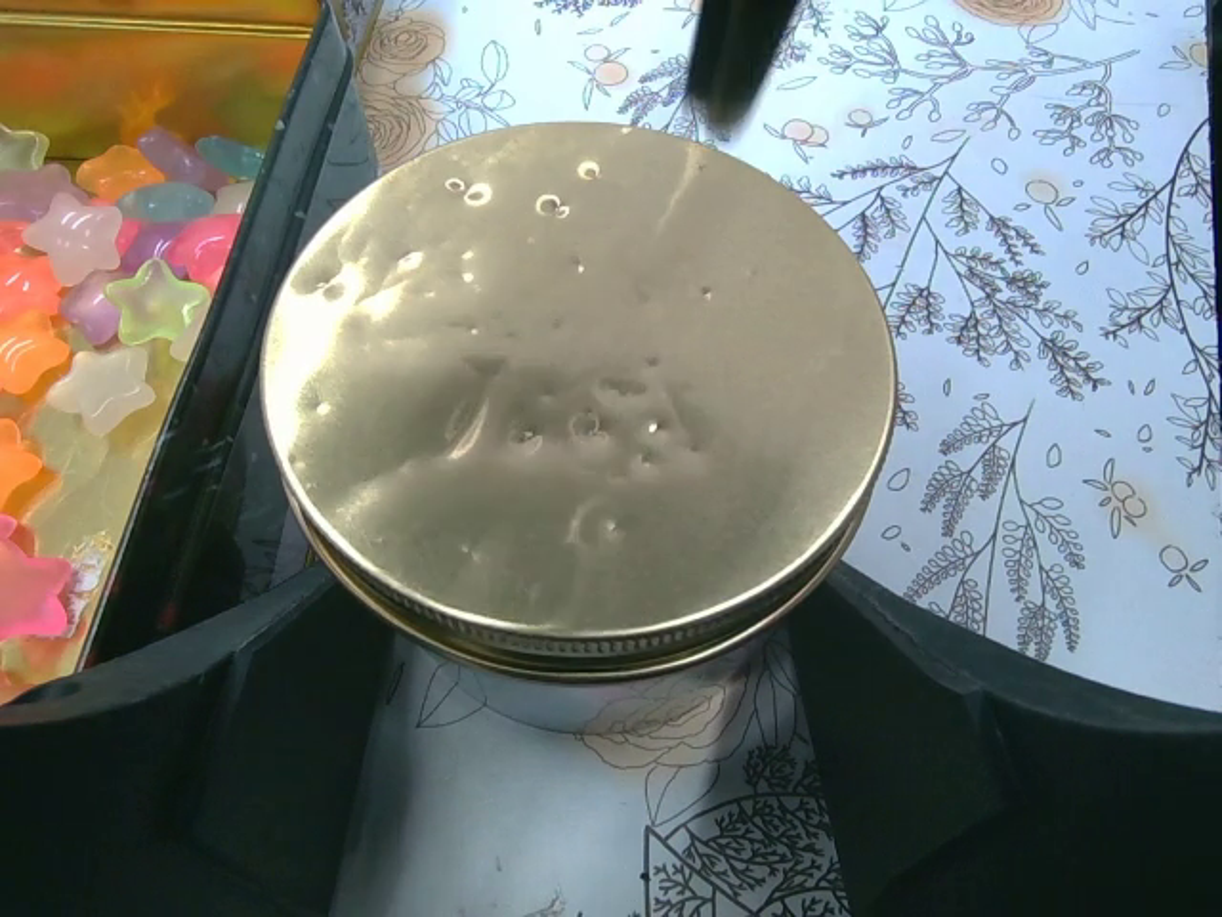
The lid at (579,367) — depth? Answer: 9.3 centimetres.
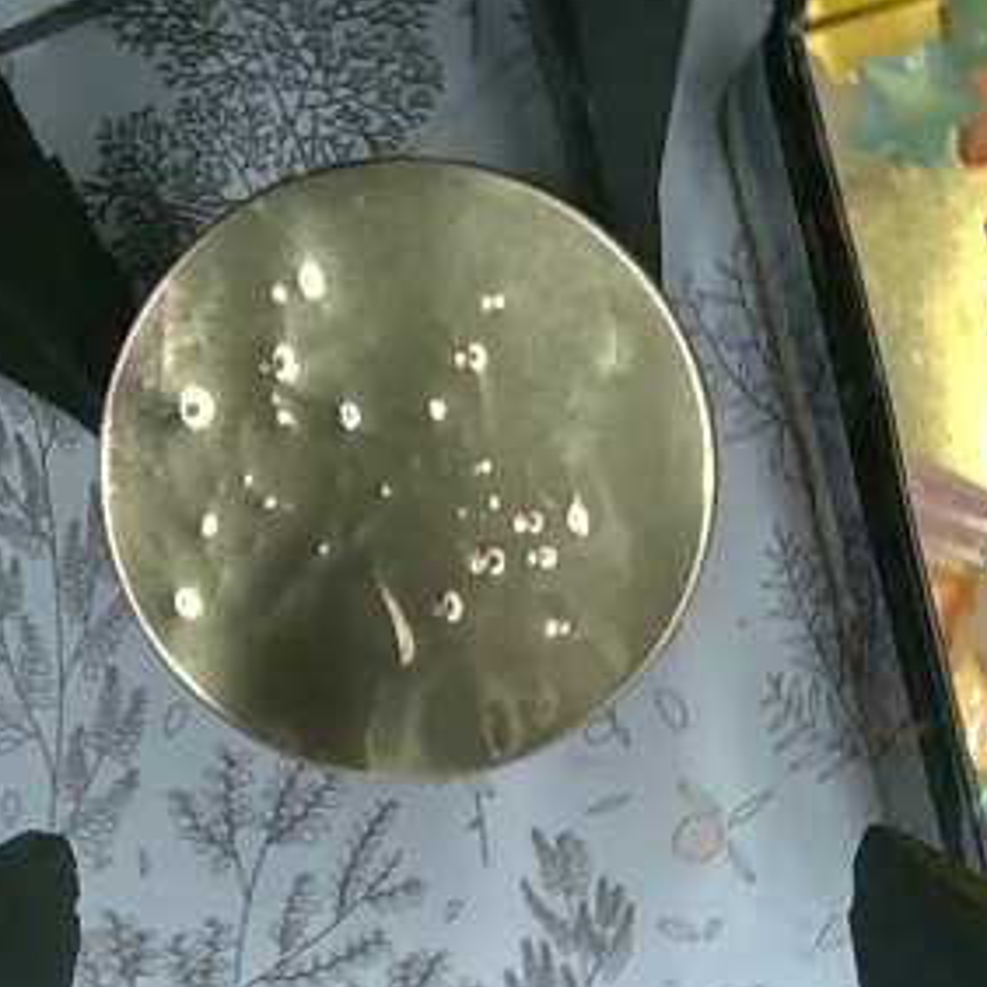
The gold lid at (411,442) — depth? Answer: 18.0 centimetres.
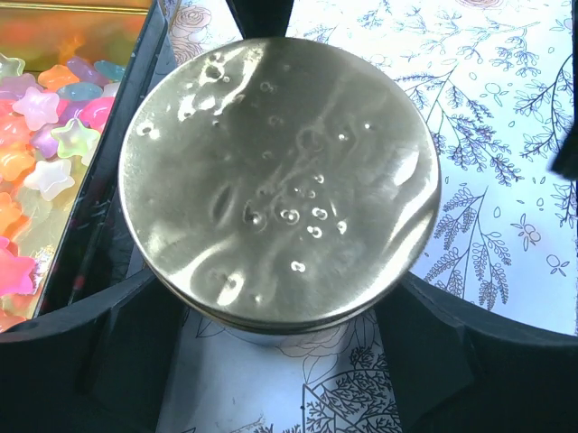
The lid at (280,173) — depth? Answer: 8.9 centimetres.
